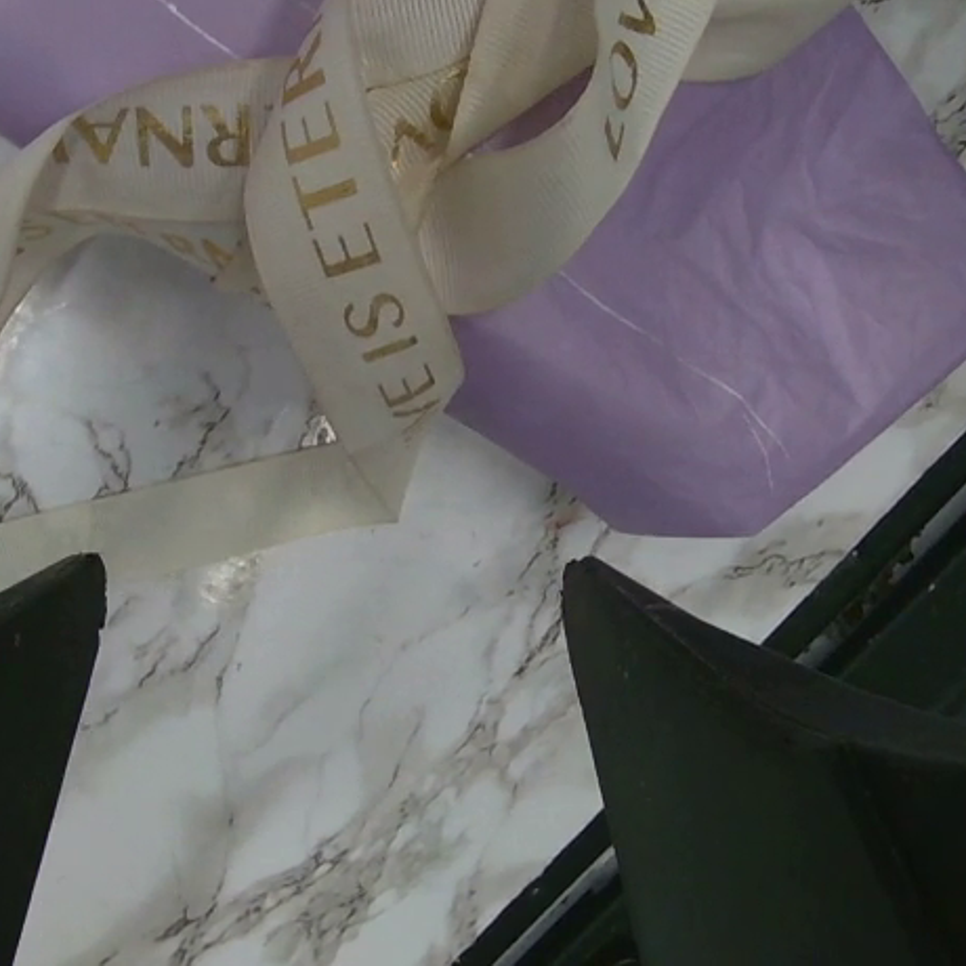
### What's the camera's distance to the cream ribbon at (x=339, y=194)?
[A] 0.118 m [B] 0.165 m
[A] 0.118 m

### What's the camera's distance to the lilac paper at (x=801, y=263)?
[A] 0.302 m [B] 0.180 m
[B] 0.180 m

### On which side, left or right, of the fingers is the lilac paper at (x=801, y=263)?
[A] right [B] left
[A] right

